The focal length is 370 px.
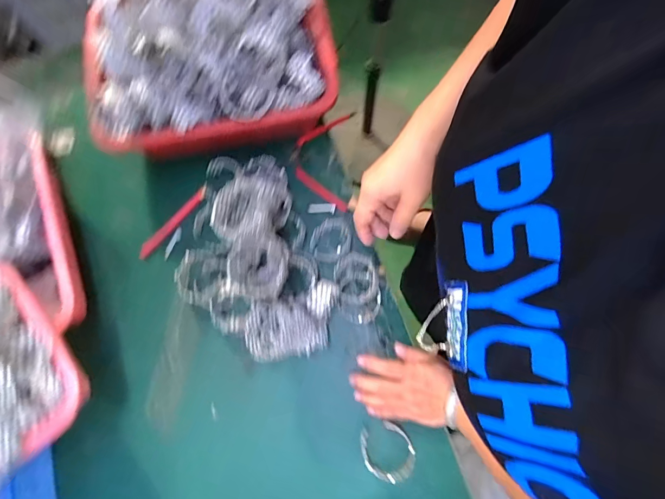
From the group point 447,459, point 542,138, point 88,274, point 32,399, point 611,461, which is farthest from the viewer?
point 88,274

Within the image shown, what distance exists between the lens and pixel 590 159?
6.29 inches

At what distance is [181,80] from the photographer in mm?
461

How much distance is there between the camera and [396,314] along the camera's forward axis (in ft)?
1.734

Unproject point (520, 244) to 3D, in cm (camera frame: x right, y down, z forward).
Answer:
(9.6, -0.3, 19.0)

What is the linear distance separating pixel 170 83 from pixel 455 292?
0.426 m

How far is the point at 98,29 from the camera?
42.4cm

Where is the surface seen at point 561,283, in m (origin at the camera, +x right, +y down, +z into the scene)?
(0.104, 0.015, 0.169)

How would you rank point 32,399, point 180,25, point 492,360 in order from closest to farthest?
point 492,360, point 32,399, point 180,25

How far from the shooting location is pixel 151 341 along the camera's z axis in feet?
1.844

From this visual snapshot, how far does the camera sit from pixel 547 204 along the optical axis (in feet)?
0.583

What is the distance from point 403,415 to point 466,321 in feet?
0.973

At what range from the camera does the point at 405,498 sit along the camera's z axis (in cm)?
46.8

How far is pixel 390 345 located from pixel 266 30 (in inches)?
16.61

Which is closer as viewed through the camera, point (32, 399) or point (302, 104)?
point (32, 399)

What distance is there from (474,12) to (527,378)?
1.587 m

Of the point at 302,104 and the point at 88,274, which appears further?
the point at 88,274

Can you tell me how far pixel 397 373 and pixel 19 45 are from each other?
1.808 metres

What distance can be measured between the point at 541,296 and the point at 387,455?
397mm

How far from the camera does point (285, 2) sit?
486 millimetres

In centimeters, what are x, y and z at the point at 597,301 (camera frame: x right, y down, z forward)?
(11.2, 2.2, 15.8)

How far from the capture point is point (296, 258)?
1.629 ft

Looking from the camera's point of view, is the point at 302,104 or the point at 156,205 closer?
the point at 302,104
